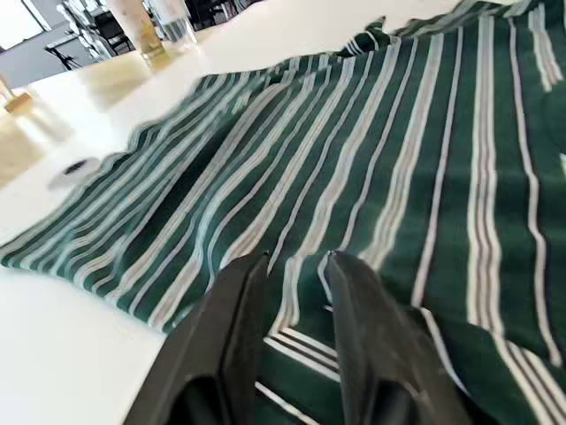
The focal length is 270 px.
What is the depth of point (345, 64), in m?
0.270
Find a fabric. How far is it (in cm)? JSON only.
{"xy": [403, 150], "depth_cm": 16.1}
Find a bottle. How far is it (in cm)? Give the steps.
Location: (150, 48)
Edge pixels: (125, 33), (148, 17)
Span in the image = √((148 - 125)² + (33 - 17)²) = 28 px
True span ≈ 6.2 cm
Distance = focal length × true span / span in the image = 270 × 6.2 / 28 = 59.8 cm
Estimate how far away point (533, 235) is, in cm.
10.7
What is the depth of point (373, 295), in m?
0.066
